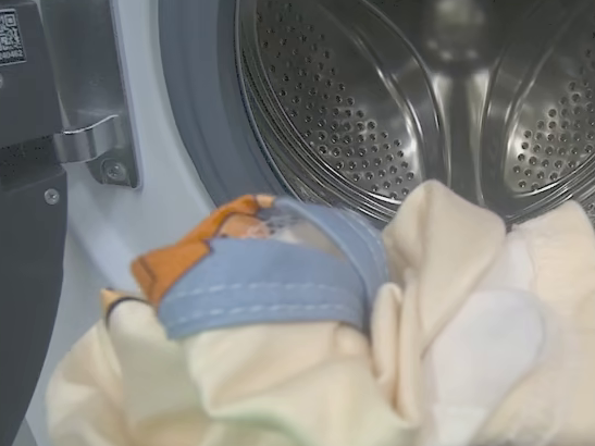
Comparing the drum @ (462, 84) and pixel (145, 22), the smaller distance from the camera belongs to pixel (145, 22).
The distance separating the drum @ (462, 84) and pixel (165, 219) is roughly 37 centimetres.
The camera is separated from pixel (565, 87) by 53 centimetres.
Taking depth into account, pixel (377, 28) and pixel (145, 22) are 32 centimetres apart.
